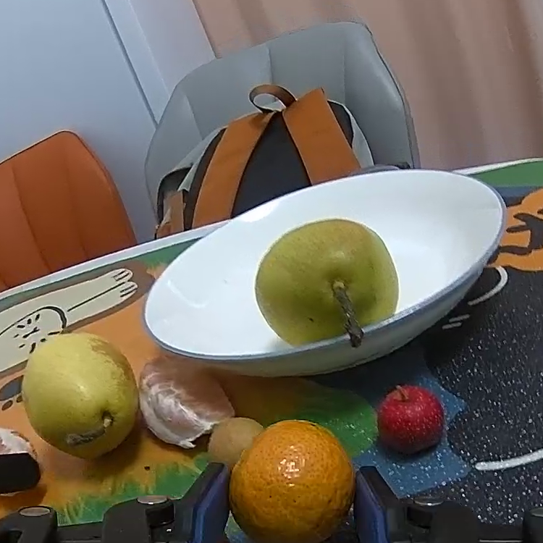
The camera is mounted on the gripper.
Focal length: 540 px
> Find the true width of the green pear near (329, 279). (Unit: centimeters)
Roughly 5.9 cm.
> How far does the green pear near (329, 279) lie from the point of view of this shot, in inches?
It's about 7.9 in away.
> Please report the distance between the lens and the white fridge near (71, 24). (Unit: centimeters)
It's 94.9 cm away.
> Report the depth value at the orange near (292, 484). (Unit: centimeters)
Around 12.3 cm.
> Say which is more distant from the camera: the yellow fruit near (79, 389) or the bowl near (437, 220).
I'd go with the bowl.
